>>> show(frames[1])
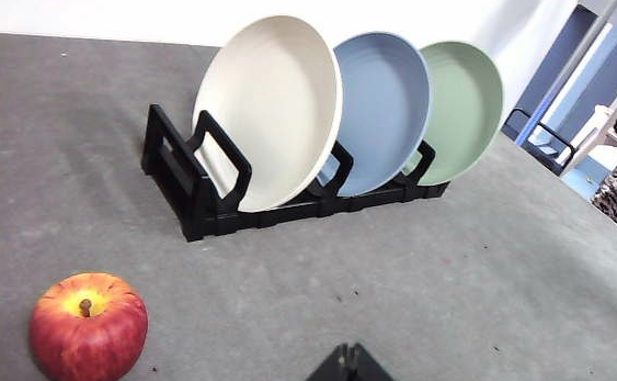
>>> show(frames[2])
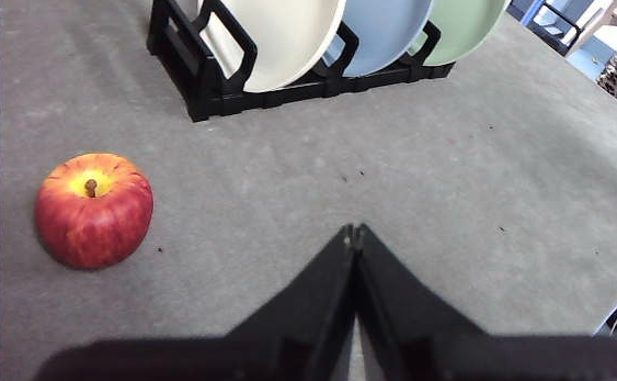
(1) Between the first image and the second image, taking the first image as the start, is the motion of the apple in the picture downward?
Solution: No
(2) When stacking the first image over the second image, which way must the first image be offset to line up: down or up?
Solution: Up
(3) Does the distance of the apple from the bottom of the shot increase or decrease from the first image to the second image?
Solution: Increase
